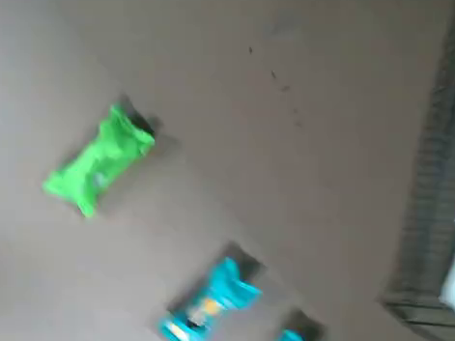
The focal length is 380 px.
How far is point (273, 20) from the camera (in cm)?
39.4
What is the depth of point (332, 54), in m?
0.400
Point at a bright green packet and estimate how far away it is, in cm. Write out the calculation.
Location: (121, 143)
Edges: (66, 200), (133, 124)
Size in pixels = sqrt((133 - 66)^2 + (200 - 124)^2) = 101 px
True size: about 11.2 cm
Distance from the camera = focal length * true size / size in pixels = 380 * 11.2 / 101 = 42.1 cm
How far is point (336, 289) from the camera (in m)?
0.447
